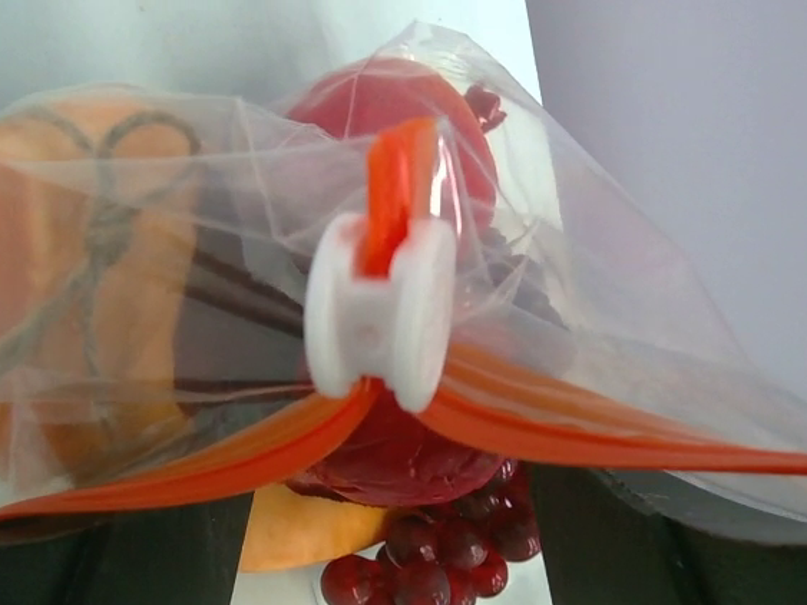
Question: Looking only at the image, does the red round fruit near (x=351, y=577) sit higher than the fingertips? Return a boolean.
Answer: False

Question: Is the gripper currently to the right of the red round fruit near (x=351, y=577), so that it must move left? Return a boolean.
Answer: True

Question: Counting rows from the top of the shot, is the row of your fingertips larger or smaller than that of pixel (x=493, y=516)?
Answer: Smaller

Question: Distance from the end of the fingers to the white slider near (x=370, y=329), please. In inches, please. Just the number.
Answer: 2.7

